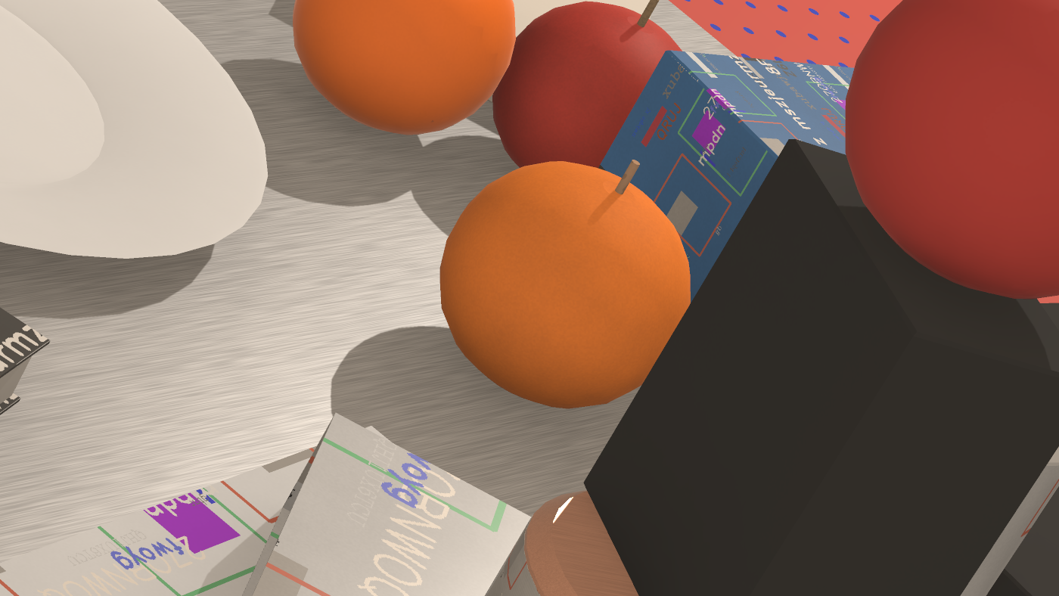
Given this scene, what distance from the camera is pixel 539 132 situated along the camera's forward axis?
46.98 inches

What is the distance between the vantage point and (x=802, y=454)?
769 mm

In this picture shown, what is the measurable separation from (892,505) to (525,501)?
0.933ft

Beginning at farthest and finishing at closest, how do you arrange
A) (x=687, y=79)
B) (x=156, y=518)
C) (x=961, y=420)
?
(x=687, y=79) > (x=156, y=518) > (x=961, y=420)

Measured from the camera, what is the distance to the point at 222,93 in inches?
44.61

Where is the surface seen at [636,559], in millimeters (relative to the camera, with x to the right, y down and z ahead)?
(22, 55, 813)

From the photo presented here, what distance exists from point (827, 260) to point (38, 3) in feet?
1.388

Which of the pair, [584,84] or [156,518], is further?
[584,84]

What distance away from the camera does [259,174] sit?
1099mm

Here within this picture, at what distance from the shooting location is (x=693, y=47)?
1.388 m

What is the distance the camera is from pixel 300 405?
3.378 ft

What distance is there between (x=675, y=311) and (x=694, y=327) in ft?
0.849

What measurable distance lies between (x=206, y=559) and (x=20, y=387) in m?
0.120

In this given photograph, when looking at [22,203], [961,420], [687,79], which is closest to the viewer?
[961,420]

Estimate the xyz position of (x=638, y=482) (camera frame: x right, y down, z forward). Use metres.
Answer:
(0.023, 0.039, 0.819)

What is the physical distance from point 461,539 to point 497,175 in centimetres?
35.7

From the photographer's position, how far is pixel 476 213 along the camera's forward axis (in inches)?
42.27

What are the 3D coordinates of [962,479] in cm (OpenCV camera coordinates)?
(8.6, 3.6, 77.2)

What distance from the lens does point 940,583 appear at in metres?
0.787

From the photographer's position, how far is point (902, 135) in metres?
0.748

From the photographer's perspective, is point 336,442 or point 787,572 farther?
point 336,442

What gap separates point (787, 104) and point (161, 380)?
24.0 cm

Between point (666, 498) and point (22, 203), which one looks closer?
point (666, 498)
